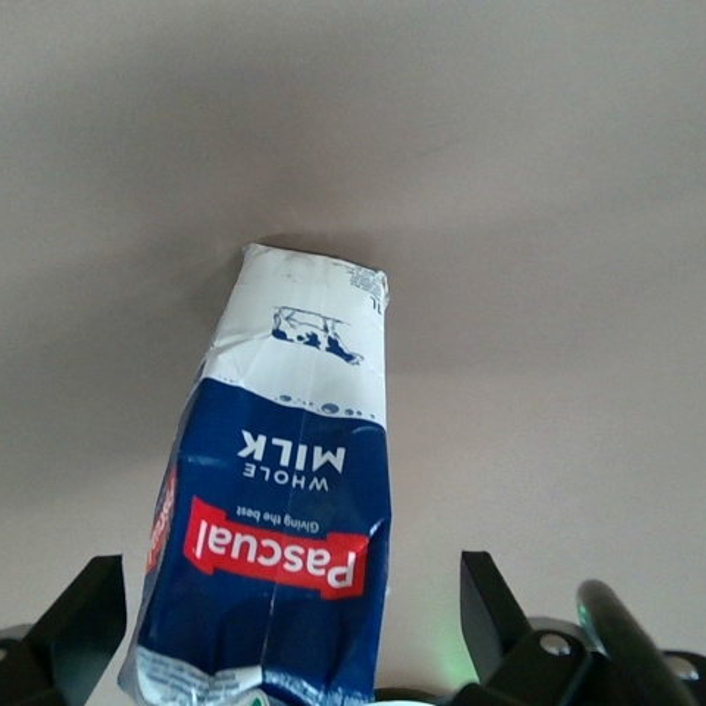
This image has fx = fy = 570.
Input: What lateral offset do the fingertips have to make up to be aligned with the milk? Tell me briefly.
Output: Roughly 0.4 cm left for the milk.
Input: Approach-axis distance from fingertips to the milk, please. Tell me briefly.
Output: 1.3 cm forward.
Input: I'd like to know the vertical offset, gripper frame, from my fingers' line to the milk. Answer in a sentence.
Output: Go 1.3 cm up.
